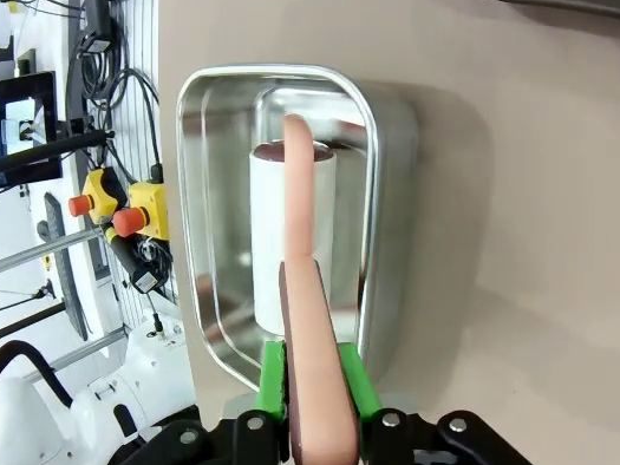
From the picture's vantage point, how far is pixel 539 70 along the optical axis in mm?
150

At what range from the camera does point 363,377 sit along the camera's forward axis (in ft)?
0.404

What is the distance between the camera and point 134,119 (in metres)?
0.653

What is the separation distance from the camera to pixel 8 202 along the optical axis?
1.342 metres

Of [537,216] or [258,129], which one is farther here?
[258,129]

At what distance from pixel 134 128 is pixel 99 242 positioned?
34.7 centimetres

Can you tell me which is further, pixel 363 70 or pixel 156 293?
pixel 156 293

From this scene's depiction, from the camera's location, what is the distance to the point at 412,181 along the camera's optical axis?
7.82 inches

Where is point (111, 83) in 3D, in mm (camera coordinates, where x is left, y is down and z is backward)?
(344, -262, -663)

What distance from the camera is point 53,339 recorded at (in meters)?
1.549

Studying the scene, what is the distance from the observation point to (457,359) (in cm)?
21.5

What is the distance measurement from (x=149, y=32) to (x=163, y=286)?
0.443 m

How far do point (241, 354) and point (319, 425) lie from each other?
0.182 m

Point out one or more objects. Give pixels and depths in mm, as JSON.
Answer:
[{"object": "pan", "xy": [198, 205], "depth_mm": 250}]

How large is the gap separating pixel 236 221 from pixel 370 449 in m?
0.201

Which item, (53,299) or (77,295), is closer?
(77,295)

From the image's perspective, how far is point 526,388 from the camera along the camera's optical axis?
0.190m

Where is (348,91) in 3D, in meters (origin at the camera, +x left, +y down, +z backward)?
(-0.014, -0.051, -0.148)
